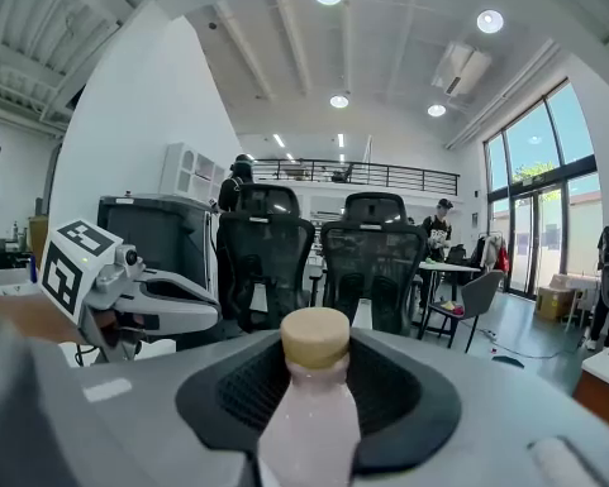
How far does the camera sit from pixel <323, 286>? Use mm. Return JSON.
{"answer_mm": 1295}

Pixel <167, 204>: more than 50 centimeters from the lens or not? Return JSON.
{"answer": true}

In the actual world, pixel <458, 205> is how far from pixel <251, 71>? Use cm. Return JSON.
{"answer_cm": 737.4}

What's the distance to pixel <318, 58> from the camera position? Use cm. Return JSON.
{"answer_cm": 356.5}

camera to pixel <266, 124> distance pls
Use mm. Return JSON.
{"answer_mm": 5282}

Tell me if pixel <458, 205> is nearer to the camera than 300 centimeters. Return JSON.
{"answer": false}

